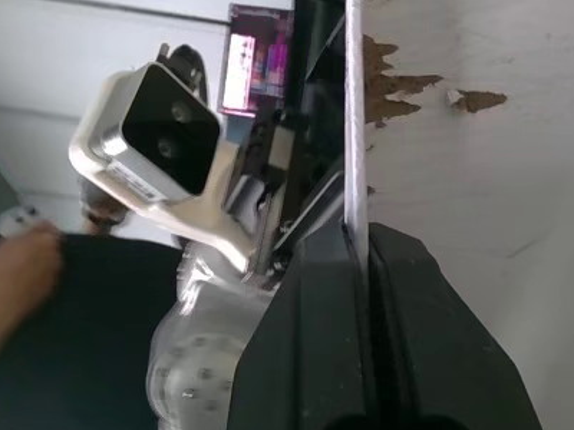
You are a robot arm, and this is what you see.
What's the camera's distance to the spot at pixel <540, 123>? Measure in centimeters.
12.5cm

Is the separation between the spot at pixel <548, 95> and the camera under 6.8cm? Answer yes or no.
no

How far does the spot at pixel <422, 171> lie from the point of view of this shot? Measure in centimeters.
12.3cm

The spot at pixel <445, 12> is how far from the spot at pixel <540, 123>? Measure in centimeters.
3.6cm

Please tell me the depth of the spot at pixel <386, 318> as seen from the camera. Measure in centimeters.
7.1cm

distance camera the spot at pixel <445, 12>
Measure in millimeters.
136mm

